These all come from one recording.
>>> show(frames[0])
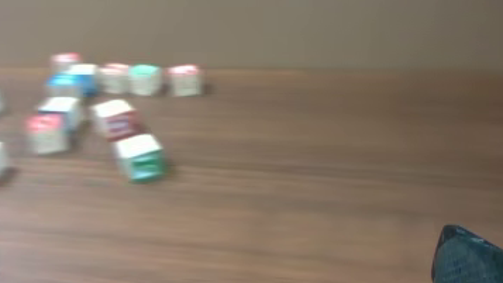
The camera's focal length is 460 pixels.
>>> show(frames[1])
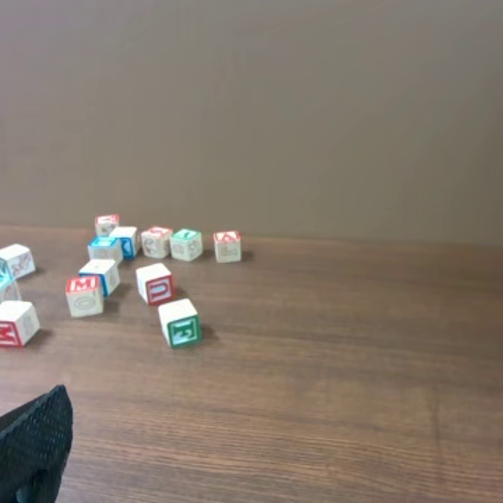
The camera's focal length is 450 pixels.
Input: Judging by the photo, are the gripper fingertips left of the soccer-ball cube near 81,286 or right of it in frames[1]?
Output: right
